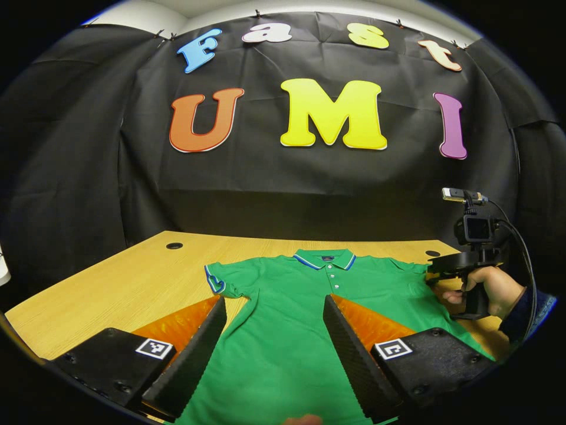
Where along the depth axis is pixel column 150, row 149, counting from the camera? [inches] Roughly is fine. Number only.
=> 21
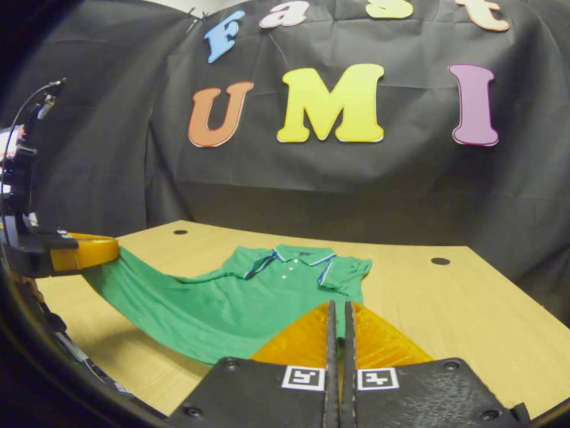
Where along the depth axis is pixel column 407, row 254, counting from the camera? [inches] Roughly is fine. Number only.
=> 24
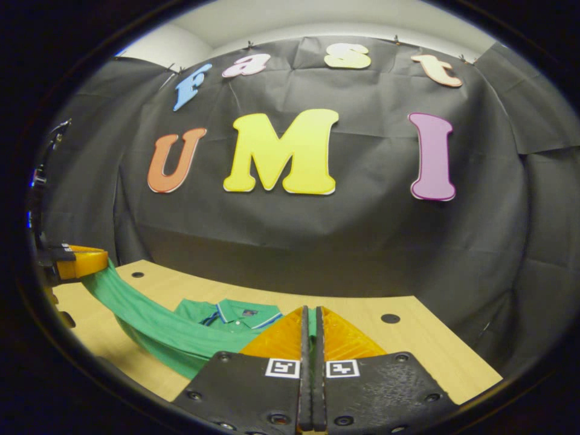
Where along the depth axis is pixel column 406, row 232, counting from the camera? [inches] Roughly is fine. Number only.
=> 18
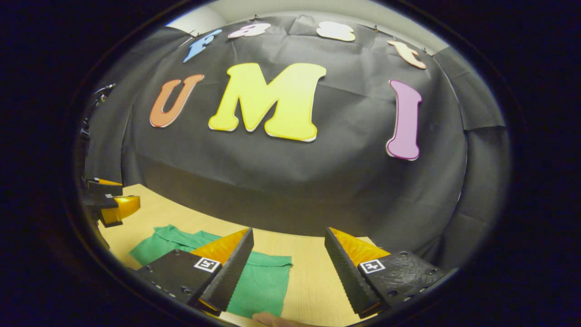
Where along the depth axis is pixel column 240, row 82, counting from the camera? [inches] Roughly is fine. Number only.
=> 16
